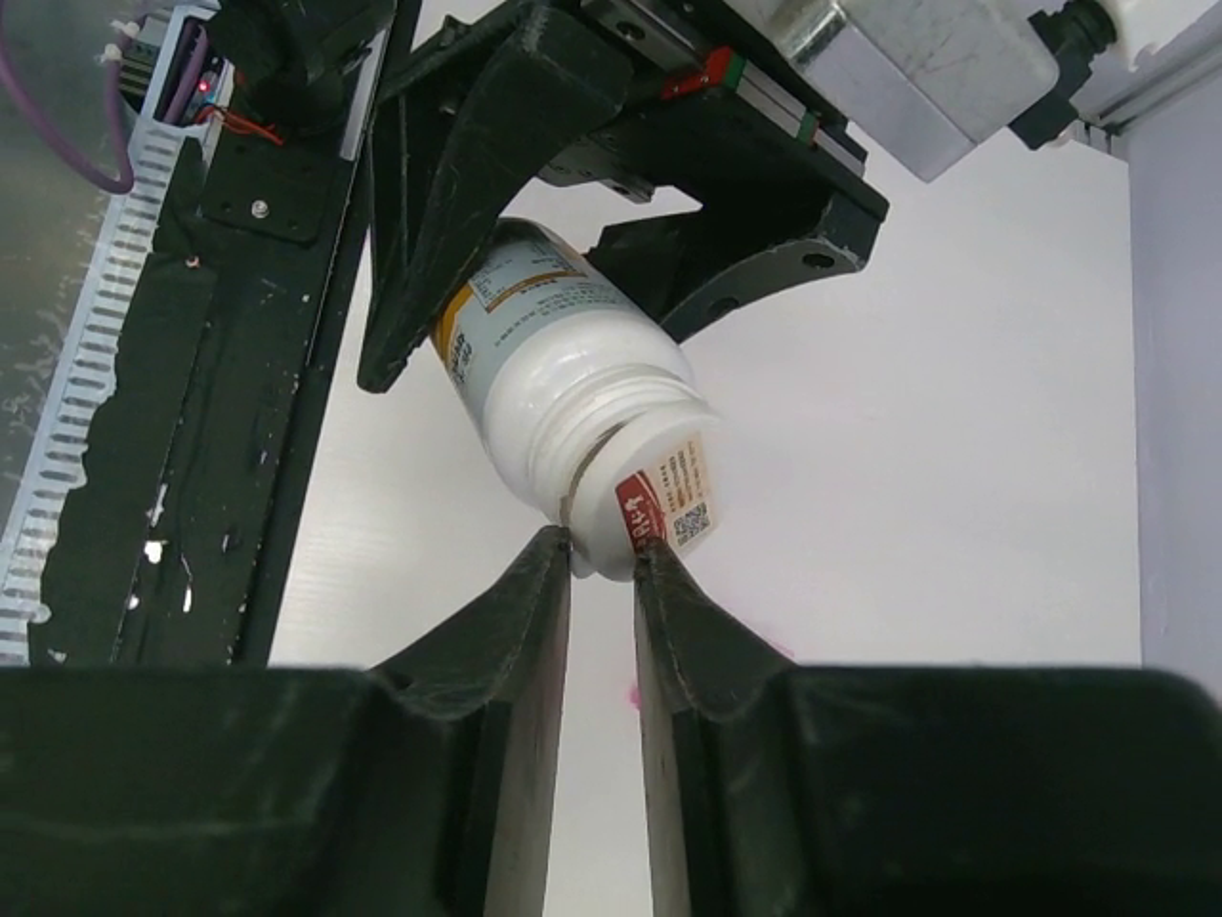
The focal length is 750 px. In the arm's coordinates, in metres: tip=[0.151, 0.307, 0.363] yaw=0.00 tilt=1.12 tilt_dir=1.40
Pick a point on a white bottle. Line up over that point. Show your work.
White bottle: at (592, 415)
Going straight down, the gripper lands at: (599, 548)
Error right in the picture ≈ -0.005 m
Error up in the picture ≈ 0.025 m
Picture right, in the arm's axes = (cos(yaw), sin(yaw)) = (cos(0.00), sin(0.00)) = (1.000, 0.000)
Picture up, in the arm's axes = (-sin(yaw), cos(yaw)) = (0.000, 1.000)
Move = error right × picture right + error up × picture up = -0.005 × (1.000, 0.000) + 0.025 × (0.000, 1.000) = (-0.005, 0.025) m
Target = tip + move = (0.151, 0.307) + (-0.005, 0.025) = (0.146, 0.332) m
Length of the move = √((-0.005)² + 0.025²) = 0.025 m
Already lined up (within 0.02 m)? 0.025 ≥ 0.02, so no
